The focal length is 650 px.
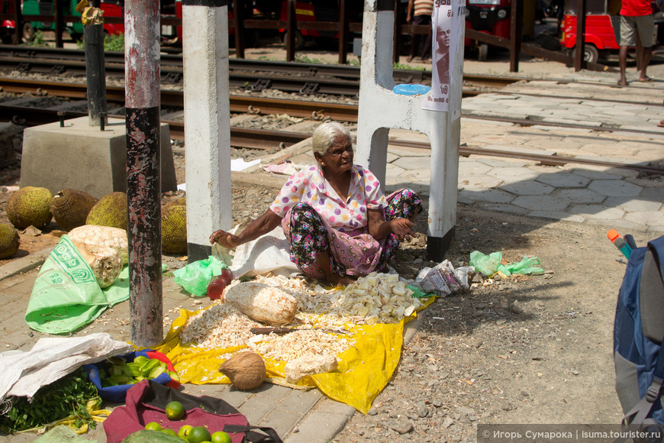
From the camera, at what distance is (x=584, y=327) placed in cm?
390

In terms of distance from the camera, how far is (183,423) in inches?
115

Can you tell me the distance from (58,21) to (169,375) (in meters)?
16.0

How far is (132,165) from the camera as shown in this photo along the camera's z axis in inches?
133

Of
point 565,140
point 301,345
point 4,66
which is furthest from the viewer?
point 4,66

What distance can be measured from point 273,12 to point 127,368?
18.3m

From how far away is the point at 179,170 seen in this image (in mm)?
7758

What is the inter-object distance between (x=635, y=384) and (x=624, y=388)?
0.04 meters

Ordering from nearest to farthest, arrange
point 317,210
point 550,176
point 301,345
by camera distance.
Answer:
point 301,345 → point 317,210 → point 550,176

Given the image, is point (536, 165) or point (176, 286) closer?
point (176, 286)

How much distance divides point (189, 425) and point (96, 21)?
509cm

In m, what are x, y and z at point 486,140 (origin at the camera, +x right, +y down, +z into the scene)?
(1.99, -1.04, 8.35)

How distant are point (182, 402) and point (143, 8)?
1.95 m

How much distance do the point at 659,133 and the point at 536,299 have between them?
17.9 ft

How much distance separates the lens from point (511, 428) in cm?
300

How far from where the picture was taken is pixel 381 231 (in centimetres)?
421

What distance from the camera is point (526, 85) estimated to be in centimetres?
1251

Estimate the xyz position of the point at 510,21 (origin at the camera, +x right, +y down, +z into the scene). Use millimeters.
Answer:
(4323, -4860, 15766)

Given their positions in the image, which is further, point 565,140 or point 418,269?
point 565,140

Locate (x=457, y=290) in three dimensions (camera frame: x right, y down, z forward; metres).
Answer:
(0.85, 0.47, 4.39)

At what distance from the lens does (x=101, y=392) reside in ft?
10.3

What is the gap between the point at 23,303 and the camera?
4234mm
